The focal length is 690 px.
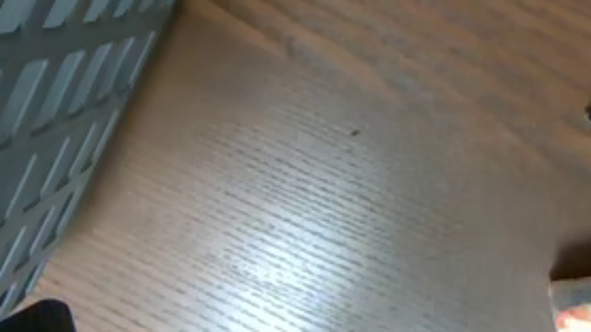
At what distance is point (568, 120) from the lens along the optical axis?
30.0cm

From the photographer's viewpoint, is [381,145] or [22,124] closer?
[22,124]

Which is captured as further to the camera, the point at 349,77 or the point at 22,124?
the point at 349,77

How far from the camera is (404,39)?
309mm

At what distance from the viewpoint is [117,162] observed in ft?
1.152

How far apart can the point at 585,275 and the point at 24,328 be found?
0.907 feet

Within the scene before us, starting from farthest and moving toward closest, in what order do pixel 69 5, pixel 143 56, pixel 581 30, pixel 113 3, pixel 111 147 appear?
pixel 111 147 → pixel 143 56 → pixel 581 30 → pixel 113 3 → pixel 69 5

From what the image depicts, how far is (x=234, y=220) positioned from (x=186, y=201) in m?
0.025

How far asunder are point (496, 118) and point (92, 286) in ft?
0.706

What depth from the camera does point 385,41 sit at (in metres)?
0.311

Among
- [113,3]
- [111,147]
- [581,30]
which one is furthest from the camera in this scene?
[111,147]

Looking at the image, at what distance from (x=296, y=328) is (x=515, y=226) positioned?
4.62 inches

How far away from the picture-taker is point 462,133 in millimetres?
312

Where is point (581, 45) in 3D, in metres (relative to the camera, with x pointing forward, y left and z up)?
(0.292, -0.128, 0.053)

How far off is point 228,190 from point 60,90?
118 millimetres

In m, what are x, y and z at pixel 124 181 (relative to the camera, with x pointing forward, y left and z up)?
(0.353, 0.081, -0.007)

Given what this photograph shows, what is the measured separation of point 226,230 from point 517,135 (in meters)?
0.146

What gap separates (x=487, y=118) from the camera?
0.308 m

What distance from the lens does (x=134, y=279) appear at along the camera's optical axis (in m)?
0.362

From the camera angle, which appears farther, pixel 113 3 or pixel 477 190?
pixel 477 190

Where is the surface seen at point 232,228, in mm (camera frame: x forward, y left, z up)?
(346, 29, -29)

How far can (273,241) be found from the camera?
0.343 meters

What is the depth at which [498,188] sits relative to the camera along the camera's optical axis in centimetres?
31.3
